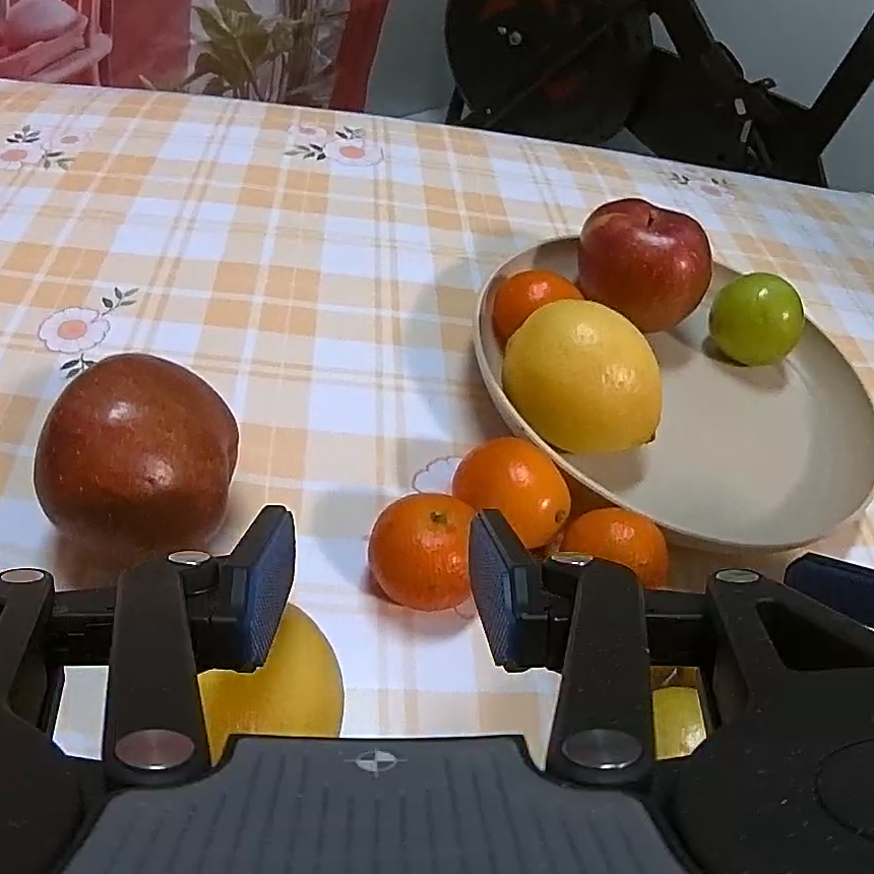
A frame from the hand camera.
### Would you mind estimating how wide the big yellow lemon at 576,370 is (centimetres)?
5.9 cm

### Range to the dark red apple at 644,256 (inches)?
12.4 in

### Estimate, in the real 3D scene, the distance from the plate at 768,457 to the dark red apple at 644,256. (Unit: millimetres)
105 mm

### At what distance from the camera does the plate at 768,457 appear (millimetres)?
299 mm

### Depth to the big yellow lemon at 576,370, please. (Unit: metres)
0.261 m

